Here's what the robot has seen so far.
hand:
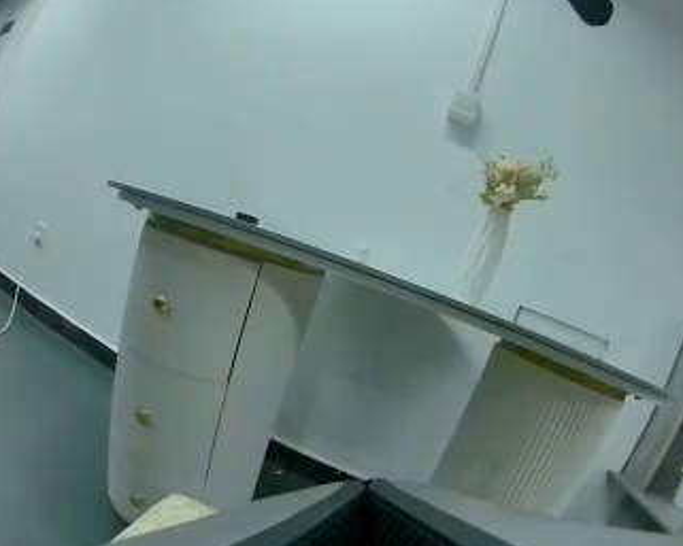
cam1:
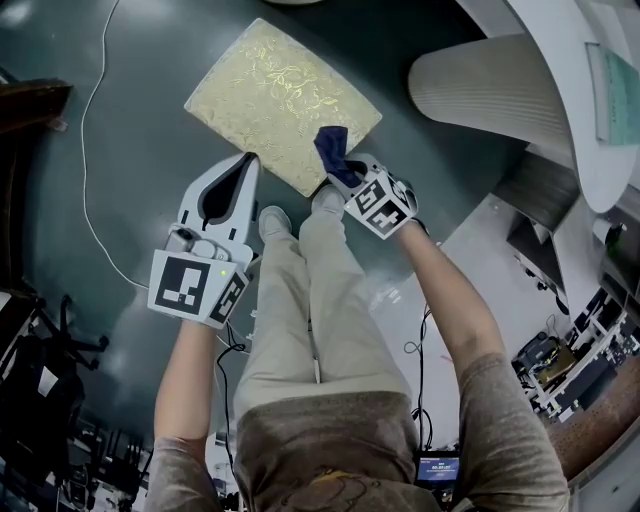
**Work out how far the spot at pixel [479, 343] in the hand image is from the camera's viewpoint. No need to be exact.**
90 centimeters

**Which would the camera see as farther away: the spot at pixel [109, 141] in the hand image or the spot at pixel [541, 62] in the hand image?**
the spot at pixel [109, 141] in the hand image

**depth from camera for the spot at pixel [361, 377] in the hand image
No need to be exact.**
97 centimeters

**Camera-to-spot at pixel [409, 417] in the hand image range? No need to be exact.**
93 centimeters

